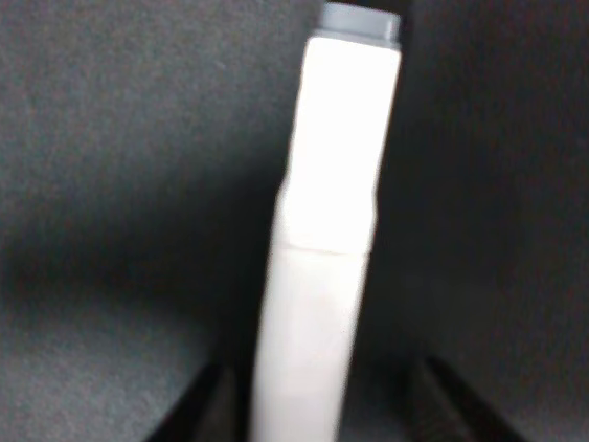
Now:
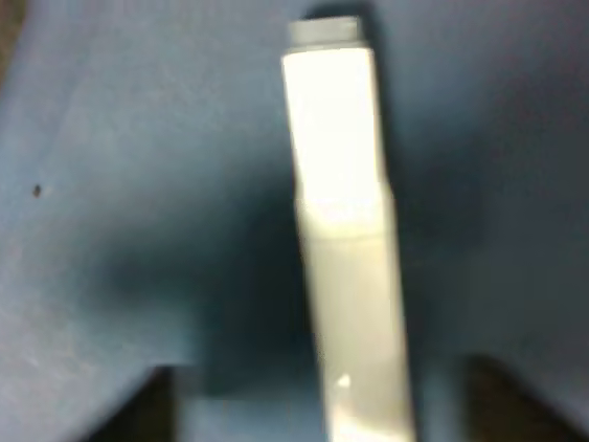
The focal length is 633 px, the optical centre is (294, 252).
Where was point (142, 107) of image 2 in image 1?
out of view
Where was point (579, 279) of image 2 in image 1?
out of view
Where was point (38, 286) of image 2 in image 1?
out of view
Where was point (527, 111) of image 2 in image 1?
out of view
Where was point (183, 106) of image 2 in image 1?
out of view
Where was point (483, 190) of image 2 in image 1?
out of view
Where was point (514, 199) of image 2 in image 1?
out of view
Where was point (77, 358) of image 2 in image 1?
out of view
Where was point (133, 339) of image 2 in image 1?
out of view
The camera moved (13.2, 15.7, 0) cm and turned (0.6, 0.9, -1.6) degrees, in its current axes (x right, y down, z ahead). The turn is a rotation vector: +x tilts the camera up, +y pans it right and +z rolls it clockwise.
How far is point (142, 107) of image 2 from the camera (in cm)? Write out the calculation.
In image 1: out of view, so can't triangulate
Depth by eye ≈ 12.2 cm
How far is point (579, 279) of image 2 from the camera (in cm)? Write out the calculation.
In image 1: out of view, so can't triangulate
Depth by eye ≈ 13.1 cm
